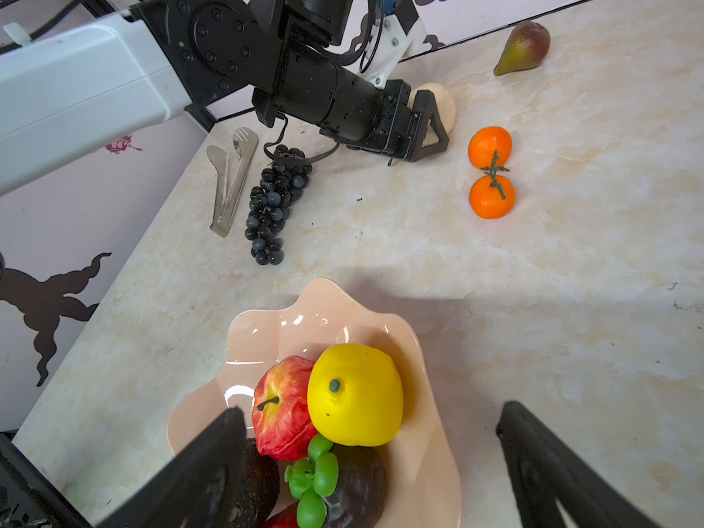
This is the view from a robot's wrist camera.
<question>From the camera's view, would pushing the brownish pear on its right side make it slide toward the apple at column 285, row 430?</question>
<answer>yes</answer>
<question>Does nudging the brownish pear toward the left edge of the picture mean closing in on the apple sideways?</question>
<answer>yes</answer>
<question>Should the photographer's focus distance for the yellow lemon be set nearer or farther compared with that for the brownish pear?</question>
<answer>nearer</answer>
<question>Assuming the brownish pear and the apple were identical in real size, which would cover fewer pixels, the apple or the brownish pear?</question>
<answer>the brownish pear</answer>
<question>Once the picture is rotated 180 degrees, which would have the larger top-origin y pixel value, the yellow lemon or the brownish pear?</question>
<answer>the brownish pear</answer>
